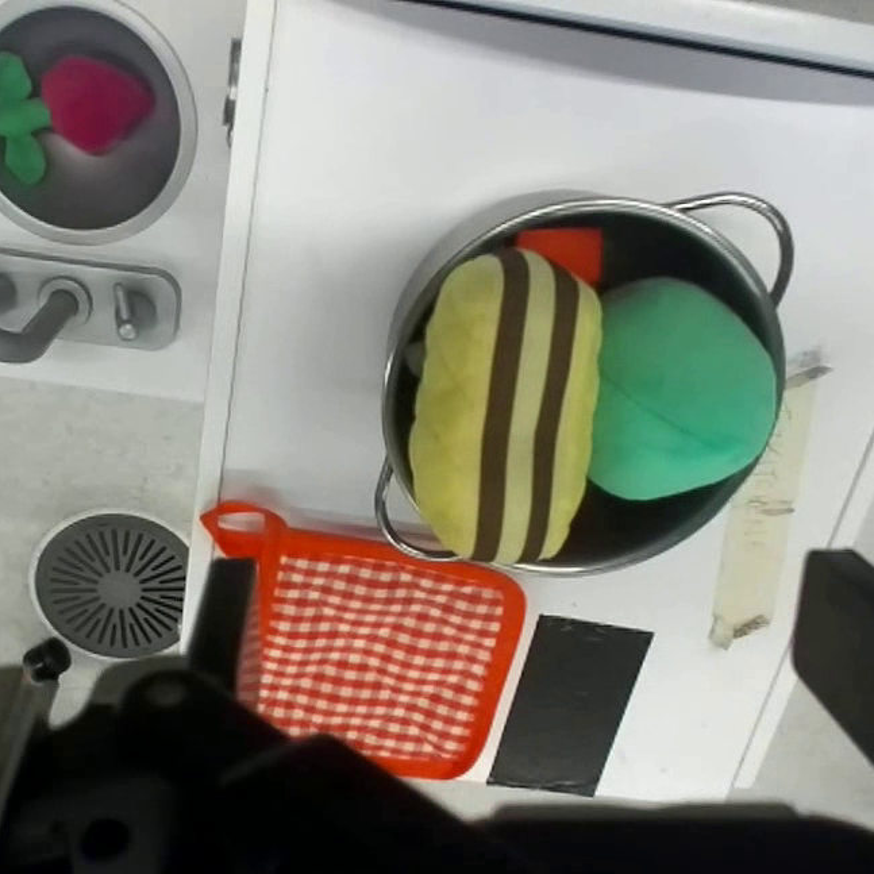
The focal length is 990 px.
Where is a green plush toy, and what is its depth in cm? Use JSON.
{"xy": [688, 369], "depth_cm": 28.4}
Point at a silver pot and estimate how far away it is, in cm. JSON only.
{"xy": [663, 245], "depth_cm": 29.7}
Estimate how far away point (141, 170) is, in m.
0.701
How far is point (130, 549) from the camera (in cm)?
128.8
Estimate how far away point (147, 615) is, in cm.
132.2
